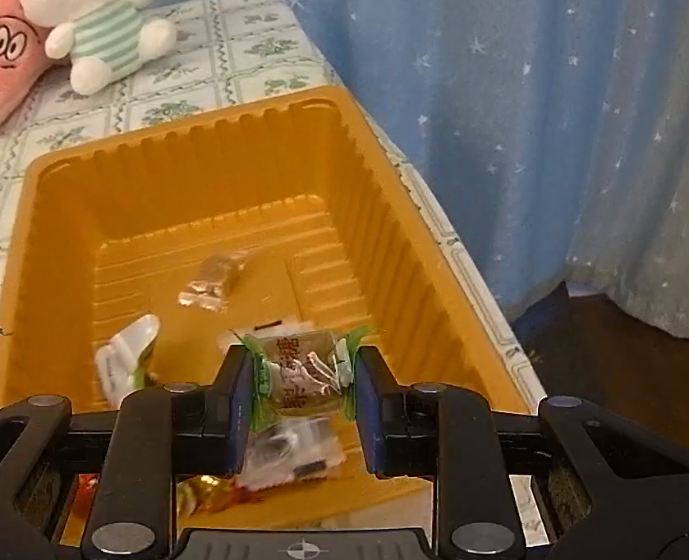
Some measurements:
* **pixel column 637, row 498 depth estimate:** 6.4 centimeters
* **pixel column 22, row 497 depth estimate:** 6.5 centimeters
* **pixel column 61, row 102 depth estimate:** 53.0 centimeters
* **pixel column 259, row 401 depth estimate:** 13.2 centimeters
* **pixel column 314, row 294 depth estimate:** 34.8 centimeters
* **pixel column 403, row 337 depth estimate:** 29.7 centimeters
